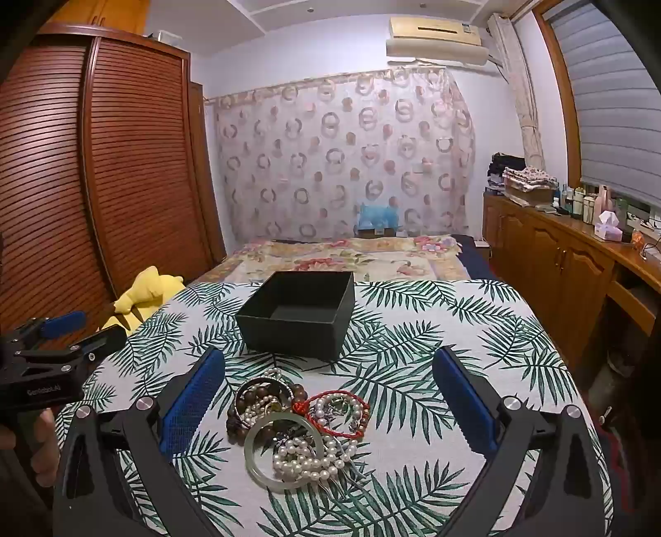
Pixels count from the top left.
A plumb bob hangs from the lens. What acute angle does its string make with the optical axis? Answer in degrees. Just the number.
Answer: 66
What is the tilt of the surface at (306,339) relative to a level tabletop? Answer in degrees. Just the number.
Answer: 90
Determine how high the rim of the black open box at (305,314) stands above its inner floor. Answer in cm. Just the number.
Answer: 5
